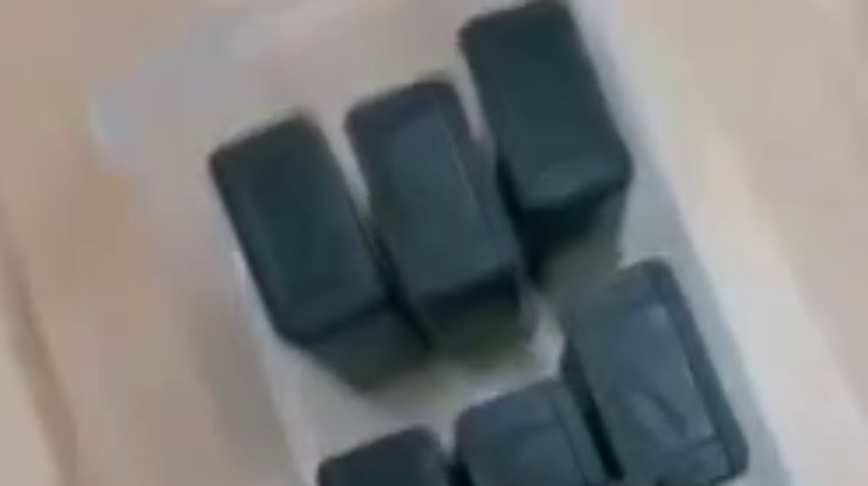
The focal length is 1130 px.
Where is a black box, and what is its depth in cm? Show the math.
Position in the image: (295, 218)
Edges: (256, 283), (364, 233)
Size in the image = sqrt((364 - 256)^2 + (283 - 233)^2) = 119 px
True size: about 3.0 cm
Distance = focal length * true size / size in the image = 1130 * 3.0 / 119 = 28.5 cm
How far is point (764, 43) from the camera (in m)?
0.380
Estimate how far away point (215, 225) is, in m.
0.377
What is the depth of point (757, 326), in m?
0.360
